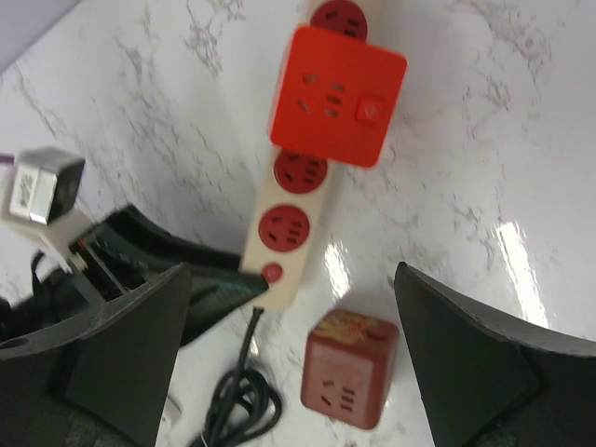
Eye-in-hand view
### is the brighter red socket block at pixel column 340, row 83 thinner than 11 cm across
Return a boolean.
True

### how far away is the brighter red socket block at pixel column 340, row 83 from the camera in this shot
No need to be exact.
About 18 cm.

